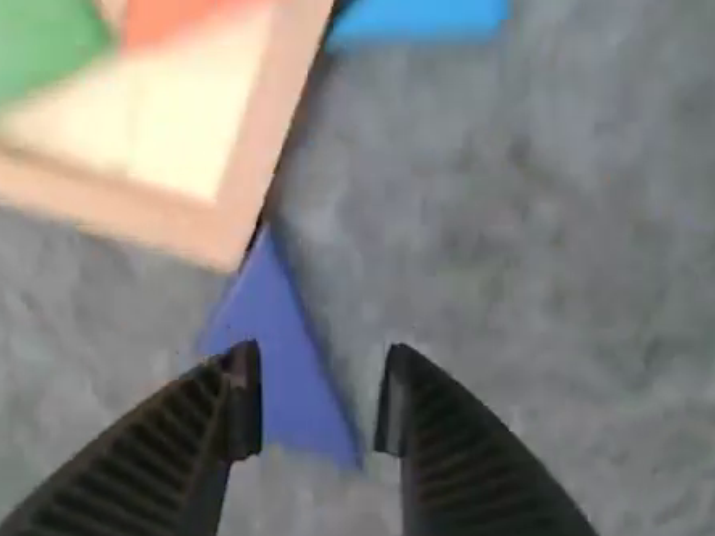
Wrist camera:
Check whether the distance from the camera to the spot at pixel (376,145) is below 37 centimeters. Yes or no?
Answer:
yes
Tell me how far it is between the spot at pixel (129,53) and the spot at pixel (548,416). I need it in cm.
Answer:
12.4 centimeters
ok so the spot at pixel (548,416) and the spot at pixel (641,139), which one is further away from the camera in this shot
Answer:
the spot at pixel (548,416)
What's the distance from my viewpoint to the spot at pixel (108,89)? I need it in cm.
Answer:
13.7 centimeters
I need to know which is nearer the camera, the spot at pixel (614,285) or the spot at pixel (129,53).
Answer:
the spot at pixel (129,53)
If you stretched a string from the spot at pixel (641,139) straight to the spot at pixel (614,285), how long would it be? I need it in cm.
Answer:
3.3 centimeters
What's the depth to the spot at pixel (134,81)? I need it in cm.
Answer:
13.7 centimeters
